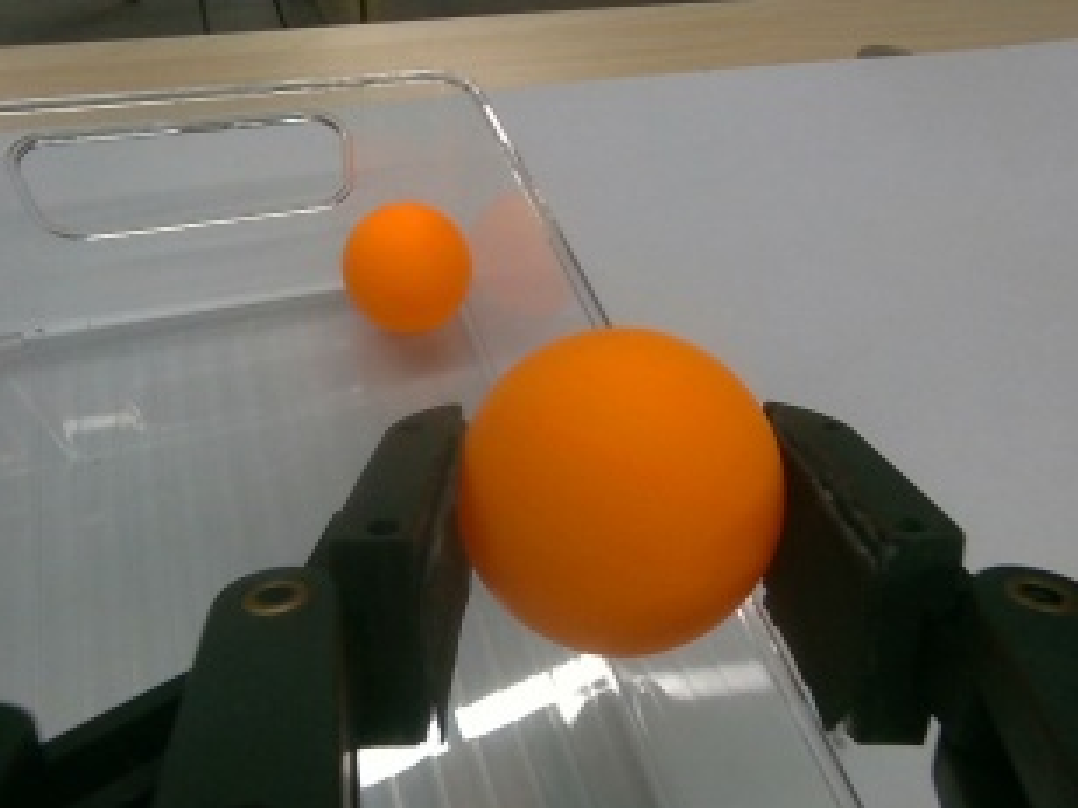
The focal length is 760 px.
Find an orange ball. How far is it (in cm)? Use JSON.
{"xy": [624, 473], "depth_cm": 7.0}
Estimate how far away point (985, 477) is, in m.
0.256
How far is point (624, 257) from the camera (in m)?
0.295
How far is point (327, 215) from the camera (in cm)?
28.7
